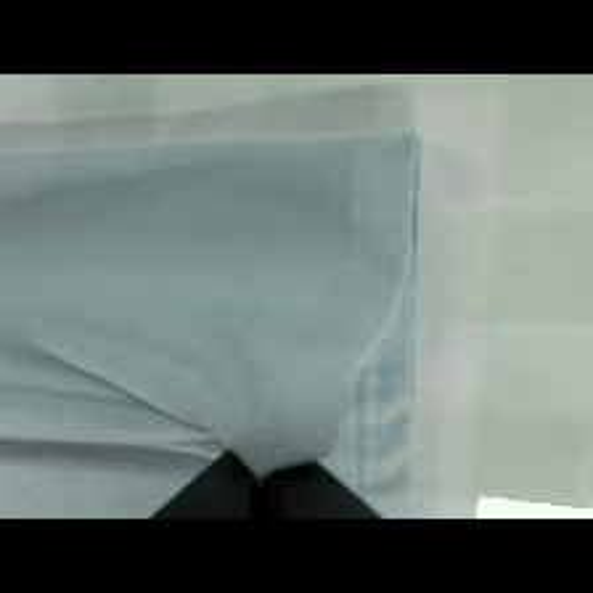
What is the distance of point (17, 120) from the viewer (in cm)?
24.3

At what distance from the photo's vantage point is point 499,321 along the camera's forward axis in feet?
0.76

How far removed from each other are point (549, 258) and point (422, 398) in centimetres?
7.4

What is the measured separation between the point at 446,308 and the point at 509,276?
2.5 cm

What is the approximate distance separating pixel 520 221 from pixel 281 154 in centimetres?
8.9

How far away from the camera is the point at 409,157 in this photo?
0.712ft

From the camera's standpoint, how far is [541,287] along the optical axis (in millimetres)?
223

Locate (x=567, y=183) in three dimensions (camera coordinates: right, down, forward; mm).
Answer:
(106, -50, 208)

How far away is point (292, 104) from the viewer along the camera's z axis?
21.8 cm

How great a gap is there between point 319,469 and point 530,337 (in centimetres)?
11.6

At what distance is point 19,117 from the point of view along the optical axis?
24.2 cm

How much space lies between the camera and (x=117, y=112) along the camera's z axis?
0.764 ft

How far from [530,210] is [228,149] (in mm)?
111

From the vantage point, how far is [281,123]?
221mm

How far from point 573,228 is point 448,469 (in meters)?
0.11

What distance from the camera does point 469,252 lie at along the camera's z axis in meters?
0.22

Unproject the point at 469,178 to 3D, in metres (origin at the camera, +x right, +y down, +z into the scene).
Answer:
(0.075, -0.053, 0.214)

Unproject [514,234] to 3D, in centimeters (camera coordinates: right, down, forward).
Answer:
(9.2, -3.4, 21.8)
